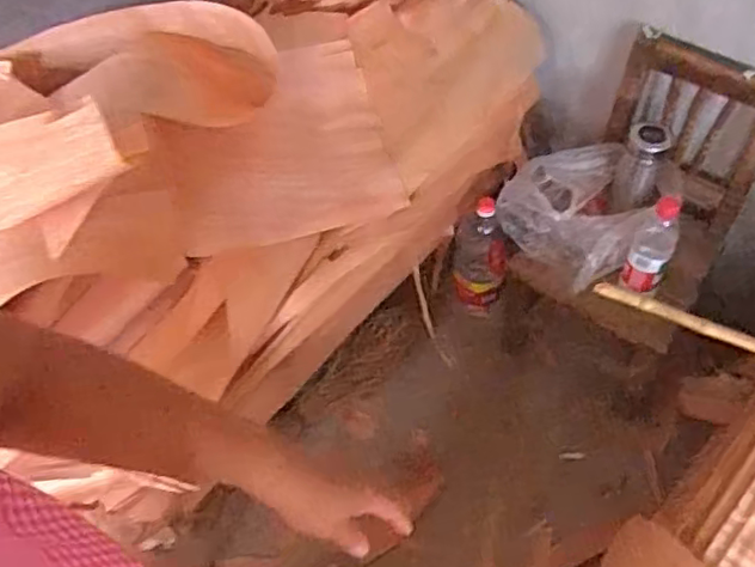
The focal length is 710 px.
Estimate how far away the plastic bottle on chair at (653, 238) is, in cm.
116.7
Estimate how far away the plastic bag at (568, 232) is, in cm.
128.3
